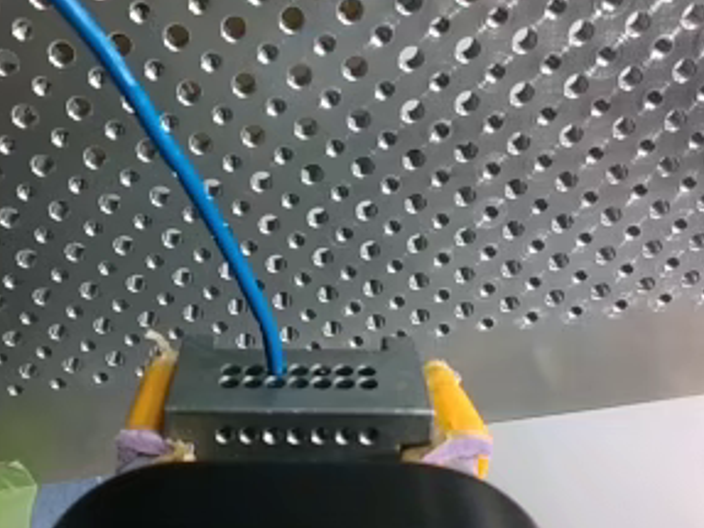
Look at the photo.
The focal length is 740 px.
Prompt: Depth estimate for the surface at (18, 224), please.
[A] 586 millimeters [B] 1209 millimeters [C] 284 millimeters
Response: C

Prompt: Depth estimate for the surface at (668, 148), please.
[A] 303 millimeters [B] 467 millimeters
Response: A

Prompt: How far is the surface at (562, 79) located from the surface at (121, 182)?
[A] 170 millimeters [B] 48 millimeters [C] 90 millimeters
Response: A

